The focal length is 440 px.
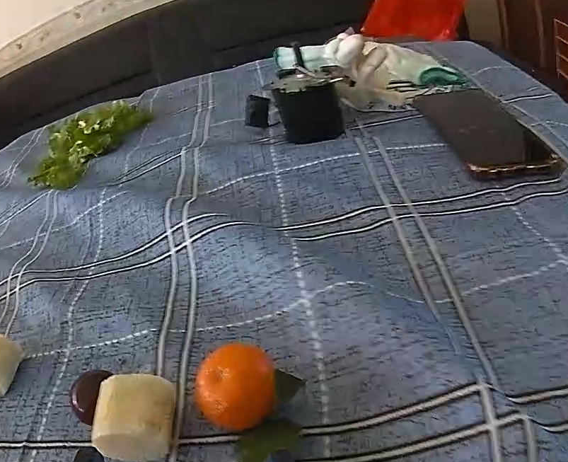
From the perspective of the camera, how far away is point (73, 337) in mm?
248

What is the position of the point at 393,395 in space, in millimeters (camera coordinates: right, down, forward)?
(49, 66, 172)

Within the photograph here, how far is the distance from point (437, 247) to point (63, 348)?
239 millimetres

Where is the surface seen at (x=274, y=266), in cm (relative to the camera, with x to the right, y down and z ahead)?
(-0.6, 1.9, 24.0)

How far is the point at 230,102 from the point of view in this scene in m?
0.522

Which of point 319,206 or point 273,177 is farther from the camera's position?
point 273,177

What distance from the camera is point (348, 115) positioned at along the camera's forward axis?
0.415m

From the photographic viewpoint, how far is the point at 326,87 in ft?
1.203

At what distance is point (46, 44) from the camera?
1514mm

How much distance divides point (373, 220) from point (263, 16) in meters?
1.290

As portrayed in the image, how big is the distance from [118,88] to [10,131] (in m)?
0.485

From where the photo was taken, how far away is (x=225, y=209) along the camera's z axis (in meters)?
0.312

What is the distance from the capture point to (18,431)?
0.636ft

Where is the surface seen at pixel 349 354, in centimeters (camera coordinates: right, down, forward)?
(3.1, 5.5, 19.4)

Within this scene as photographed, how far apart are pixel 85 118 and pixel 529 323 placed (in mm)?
577

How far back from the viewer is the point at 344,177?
32.3cm

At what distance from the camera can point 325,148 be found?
1.150 feet

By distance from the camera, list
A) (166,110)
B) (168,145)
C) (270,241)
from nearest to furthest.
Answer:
(270,241)
(168,145)
(166,110)

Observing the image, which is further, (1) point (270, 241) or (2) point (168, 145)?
(2) point (168, 145)

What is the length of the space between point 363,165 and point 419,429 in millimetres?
213

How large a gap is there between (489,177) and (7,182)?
1.939 ft

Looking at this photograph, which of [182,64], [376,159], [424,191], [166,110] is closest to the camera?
[424,191]

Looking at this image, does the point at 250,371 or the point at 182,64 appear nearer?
the point at 250,371
